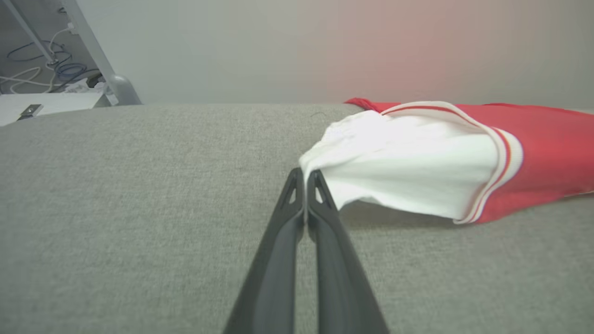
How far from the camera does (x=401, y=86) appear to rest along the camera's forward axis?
0.48 meters

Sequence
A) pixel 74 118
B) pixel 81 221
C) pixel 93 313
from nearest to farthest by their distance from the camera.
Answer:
1. pixel 93 313
2. pixel 81 221
3. pixel 74 118

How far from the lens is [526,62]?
437 millimetres

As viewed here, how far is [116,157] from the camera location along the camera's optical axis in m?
0.19

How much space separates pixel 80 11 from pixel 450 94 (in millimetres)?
737

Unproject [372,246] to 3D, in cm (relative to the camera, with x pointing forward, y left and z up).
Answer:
(15.0, -5.1, -5.8)

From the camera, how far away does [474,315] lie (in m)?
0.13

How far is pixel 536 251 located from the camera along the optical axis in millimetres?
154

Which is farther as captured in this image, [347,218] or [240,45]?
[240,45]

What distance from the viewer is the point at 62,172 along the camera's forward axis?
17.8cm

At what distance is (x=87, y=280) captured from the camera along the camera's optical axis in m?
0.13

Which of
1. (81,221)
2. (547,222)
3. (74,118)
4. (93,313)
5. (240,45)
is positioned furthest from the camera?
(240,45)

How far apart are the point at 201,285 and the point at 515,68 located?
656 mm

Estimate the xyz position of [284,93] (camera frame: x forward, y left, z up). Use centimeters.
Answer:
(49.6, 2.7, 14.7)

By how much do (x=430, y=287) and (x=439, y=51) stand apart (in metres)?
0.45

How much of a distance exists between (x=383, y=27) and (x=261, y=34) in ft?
0.71

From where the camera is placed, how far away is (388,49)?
424 mm

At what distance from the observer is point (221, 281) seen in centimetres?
13.2

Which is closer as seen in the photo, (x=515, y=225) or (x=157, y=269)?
(x=157, y=269)

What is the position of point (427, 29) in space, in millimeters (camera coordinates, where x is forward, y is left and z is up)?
(396, -233, 232)

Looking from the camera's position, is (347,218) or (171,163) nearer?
(347,218)

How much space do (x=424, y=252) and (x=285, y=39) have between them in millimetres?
398

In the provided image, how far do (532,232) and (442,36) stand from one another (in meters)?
0.38
